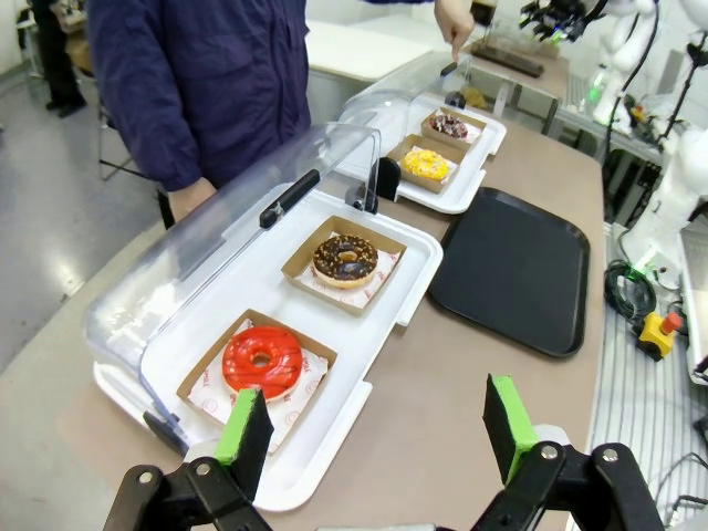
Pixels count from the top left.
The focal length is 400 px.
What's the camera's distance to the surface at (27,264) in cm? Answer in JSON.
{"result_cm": 156.6}
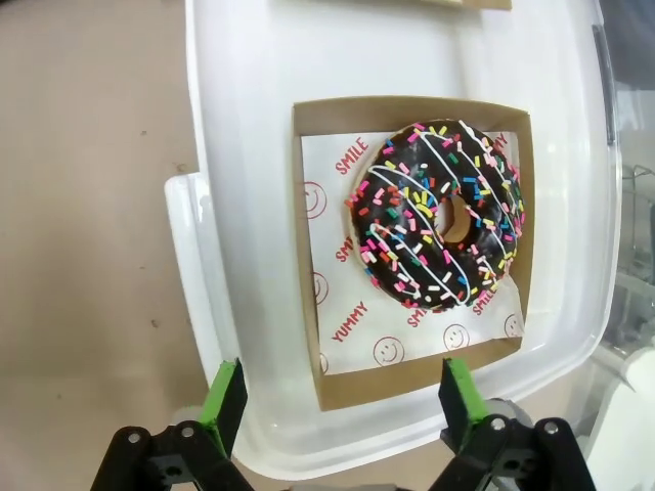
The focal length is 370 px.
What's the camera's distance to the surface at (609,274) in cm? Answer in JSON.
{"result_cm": 24.1}
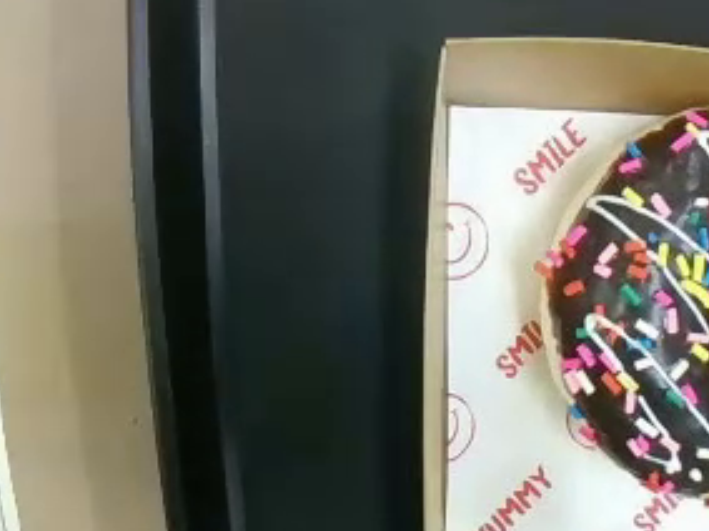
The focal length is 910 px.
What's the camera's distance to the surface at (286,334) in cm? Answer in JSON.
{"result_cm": 21.3}
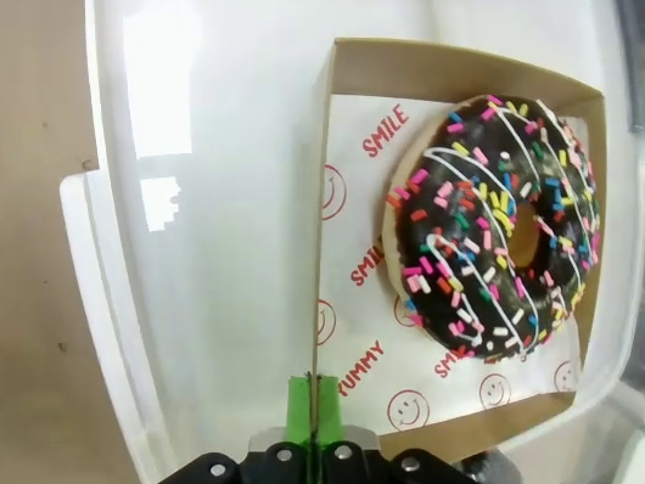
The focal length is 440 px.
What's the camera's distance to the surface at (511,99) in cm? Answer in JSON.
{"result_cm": 12.3}
